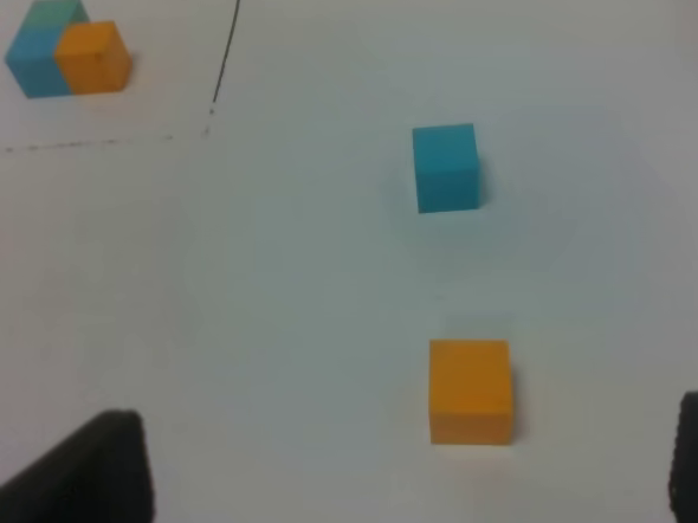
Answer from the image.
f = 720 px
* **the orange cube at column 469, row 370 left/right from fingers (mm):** right 47
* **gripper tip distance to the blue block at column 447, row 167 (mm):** 336
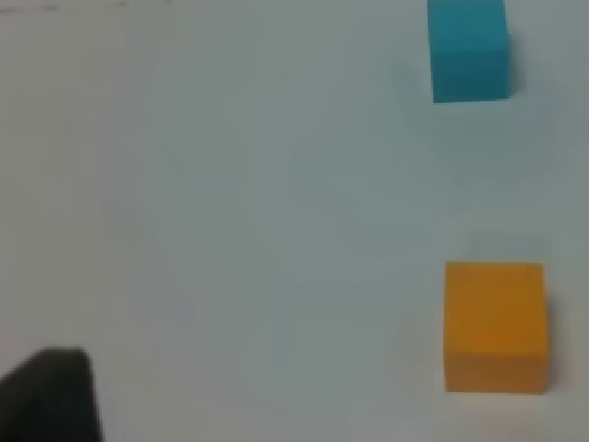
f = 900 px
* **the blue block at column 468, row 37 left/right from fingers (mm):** right 48
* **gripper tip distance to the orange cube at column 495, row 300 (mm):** 238
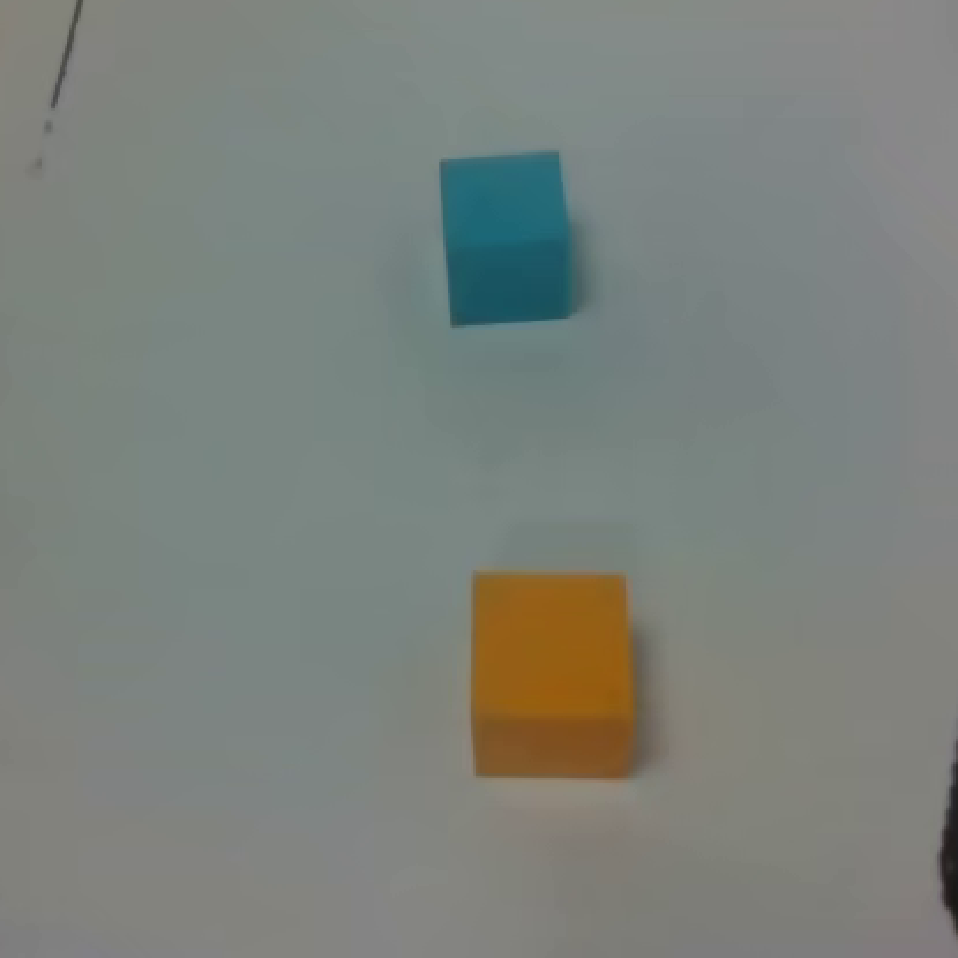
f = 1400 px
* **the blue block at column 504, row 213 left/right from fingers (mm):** right 48
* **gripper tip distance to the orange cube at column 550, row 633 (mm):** 238
